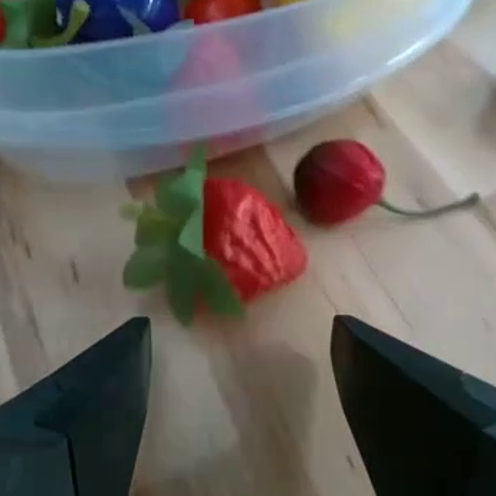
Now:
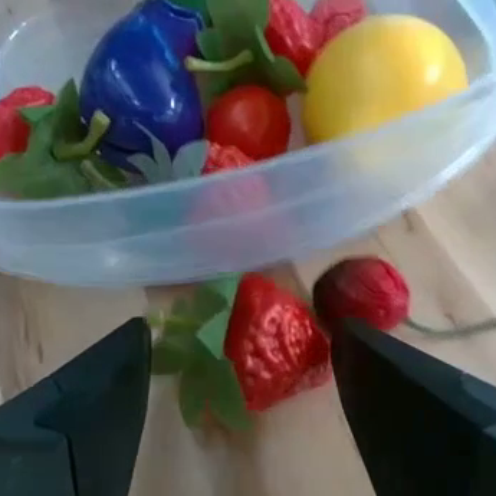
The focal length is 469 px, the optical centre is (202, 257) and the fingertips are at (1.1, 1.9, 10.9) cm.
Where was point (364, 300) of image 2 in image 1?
[345, 176]
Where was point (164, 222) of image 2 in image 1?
[146, 88]
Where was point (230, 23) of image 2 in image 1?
out of view
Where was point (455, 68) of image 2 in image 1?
out of view
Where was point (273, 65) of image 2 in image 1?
out of view
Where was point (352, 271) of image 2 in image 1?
[332, 150]
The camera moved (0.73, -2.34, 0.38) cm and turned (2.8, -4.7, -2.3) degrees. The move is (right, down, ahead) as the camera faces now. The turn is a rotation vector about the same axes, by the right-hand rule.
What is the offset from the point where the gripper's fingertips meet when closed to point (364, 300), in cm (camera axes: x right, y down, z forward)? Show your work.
Same point in image 1: (345, 176)
Lens distortion: small
Corrected for the turn = (345, 176) rotated by (-2.8, 4.7, 2.3) degrees = (390, 204)
Shift in y = 204 - 300 = -96 px
Pixels from centre = 204 - 257 = -53 px
Depth = (focal length * move down - pixels from centre * move ahead) / shift = (469 * (-2.34) - (-53) * 0.38) / (-96) = (-1097.46 - (-20.14)) / (-96) = -1077.32 / (-96) = 11.2 cm
Right of the camera = (x - centre x) * depth / focal length = (364 - 202) * 11.2 / 469 = 3.9 cm
Down from the camera = (y - centre y) * depth / focal length = (300 - 257) * 11.2 / 469 = 1.0 cm
From the fingertips = (right, down, depth) - fingertips = (3.9, 1.0, 11.2) - (1.1, 1.9, 10.9) = (2.8, -0.9, 0.3) cm
Between the fingers? maybe
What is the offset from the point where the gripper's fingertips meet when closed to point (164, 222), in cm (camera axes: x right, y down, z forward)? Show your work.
Same point in image 1: (146, 88)
Lens distortion: small
Corrected for the turn = (146, 88) rotated by (-2.8, 4.7, 2.3) degrees = (192, 113)
Shift in y = 113 - 222 = -109 px
Pixels from centre = 113 - 257 = -144 px
Depth = (focal length * move down - pixels from centre * move ahead) / shift = (469 * (-2.34) - (-144) * 0.38) / (-109) = (-1097.46 - (-54.72)) / (-109) = -1042.74 / (-109) = 9.6 cm
Right of the camera = (x - centre x) * depth / focal length = (164 - 202) * 9.6 / 469 = -0.8 cm
Down from the camera = (y - centre y) * depth / focal length = (222 - 257) * 9.6 / 469 = -0.7 cm
From the fingertips = (right, down, depth) - fingertips = (-0.8, -0.7, 9.6) - (1.1, 1.9, 10.9) = (-1.9, -2.6, -1.3) cm
Between the fingers? no
